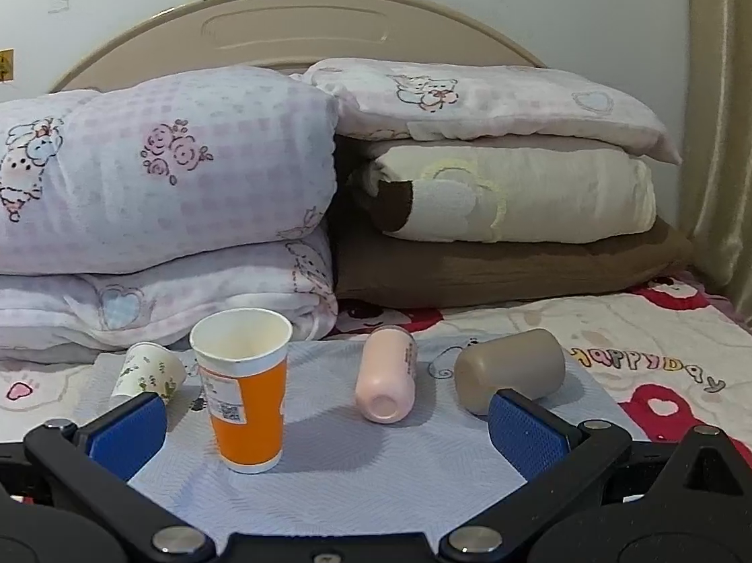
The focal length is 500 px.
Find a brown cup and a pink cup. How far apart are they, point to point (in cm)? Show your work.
Brown cup: pixel (511, 371), depth ≈ 47.3 cm
Pink cup: pixel (387, 375), depth ≈ 49.0 cm
Difference across the image ≈ 12.5 cm
Depth difference = 49.0 - 47.3 = 1.7 cm
Straight-line distance = √(difference across the image² + depth difference²) = √(12.5² + 1.7²) = 12.6 cm
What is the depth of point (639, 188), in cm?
69.9
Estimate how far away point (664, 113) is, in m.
1.126
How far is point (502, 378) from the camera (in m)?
0.469
